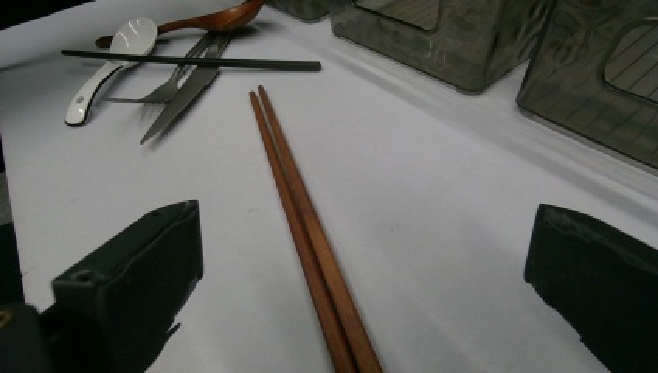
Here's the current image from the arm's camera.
Kindly provide the distance between the brown wooden chopsticks seen at (303, 226) and point (236, 305). I need it in cm. Reply in plain English. -> I'd say 4.7cm.
Kindly provide the distance between point (472, 123) and point (495, 156). I need it in cm. Reply in plain English. -> I'd say 2.8cm.
Kindly provide the distance between point (169, 213) and point (86, 274). I need it in cm. Reply in plain English. -> I'd say 2.4cm.
Kindly provide the distance between point (576, 334) and point (115, 227). I need it in cm. Reply in plain English. -> I'd say 21.5cm.
